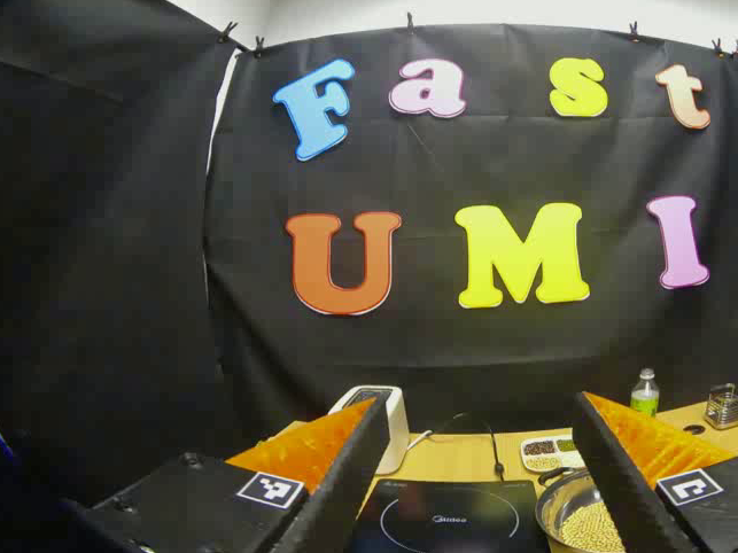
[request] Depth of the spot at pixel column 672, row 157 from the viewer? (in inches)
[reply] 27.6 in
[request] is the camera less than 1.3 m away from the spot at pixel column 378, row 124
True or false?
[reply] True
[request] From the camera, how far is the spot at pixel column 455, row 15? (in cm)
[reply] 94.0 cm
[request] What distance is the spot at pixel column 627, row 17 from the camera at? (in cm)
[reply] 83.3 cm
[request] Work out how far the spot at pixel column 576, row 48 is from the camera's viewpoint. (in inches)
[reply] 30.6 in
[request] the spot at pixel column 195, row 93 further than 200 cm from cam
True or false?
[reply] False
